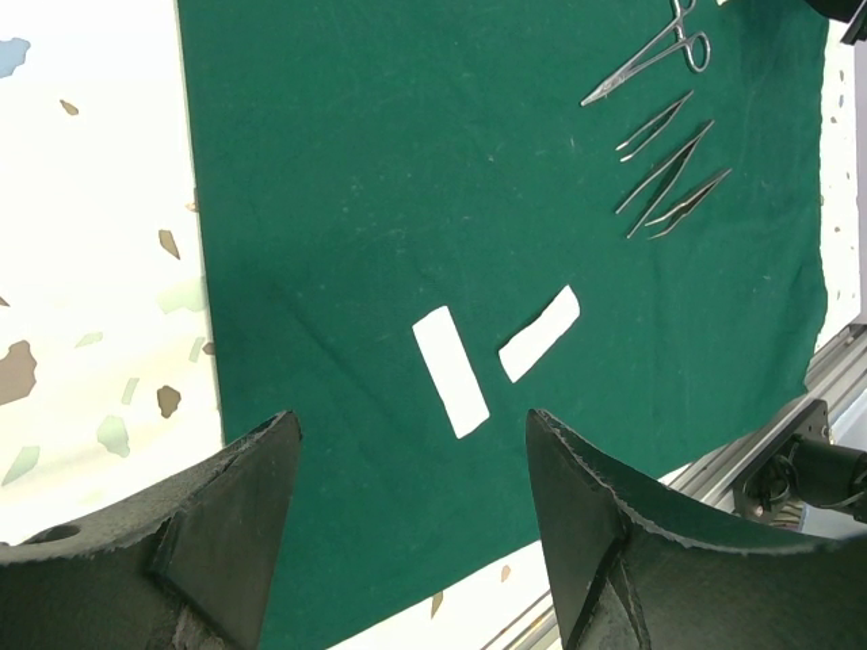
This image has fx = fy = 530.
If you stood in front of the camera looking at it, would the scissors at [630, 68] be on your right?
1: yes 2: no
2
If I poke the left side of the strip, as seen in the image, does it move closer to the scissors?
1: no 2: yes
2
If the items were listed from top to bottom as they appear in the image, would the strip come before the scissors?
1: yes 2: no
2
